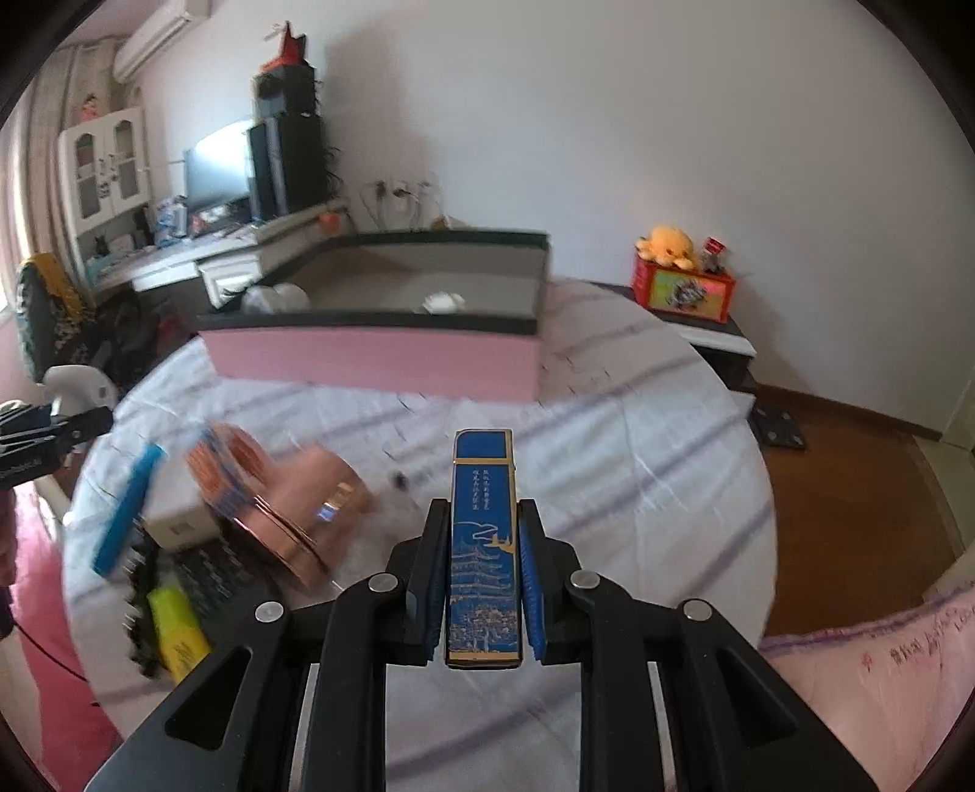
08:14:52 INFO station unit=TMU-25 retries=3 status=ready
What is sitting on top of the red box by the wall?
An orange plush toy is sitting on top of the red box, with a small red item beside it.
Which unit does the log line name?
TMU-25
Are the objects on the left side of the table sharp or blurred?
The objects on the left side of the table look blurred.
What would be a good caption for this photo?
A black gripper holds a slim blue and gold item above a cluttered round table in a home.
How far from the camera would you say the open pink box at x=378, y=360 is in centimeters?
23.3 centimeters
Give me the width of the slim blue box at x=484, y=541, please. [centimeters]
1.6 centimeters
